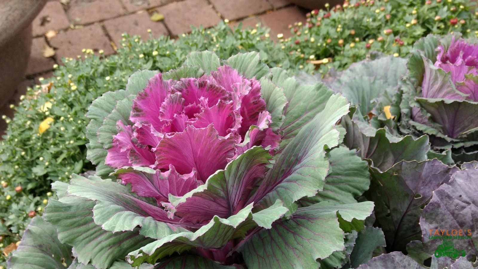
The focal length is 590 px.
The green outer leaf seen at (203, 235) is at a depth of fifty-five centimetres.
